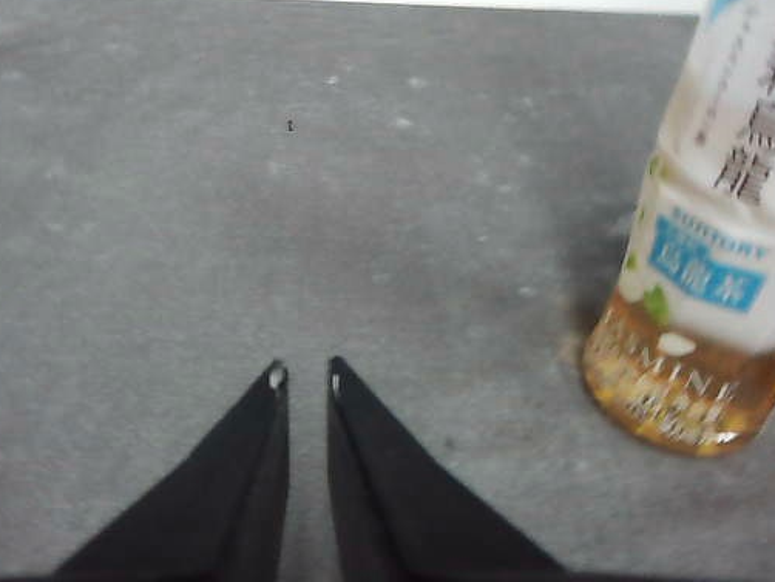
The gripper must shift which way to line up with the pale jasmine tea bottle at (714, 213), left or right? Should be right.
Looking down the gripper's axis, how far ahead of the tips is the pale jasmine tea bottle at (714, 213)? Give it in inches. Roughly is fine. About 3 in, forward only.
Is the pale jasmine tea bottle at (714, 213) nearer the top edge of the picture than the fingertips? Yes.
